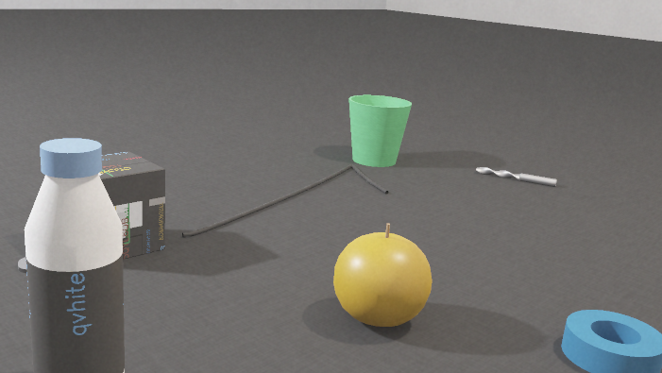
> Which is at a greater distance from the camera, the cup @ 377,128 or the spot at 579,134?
Probably the spot at 579,134.
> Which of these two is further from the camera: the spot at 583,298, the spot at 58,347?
My answer is the spot at 583,298.
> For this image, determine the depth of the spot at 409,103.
Maybe 908 mm.
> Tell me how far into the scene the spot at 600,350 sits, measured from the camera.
The camera is 460 mm from the spot at 600,350.
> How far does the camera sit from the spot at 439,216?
Maybe 739 mm.
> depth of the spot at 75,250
It's 344 mm away.
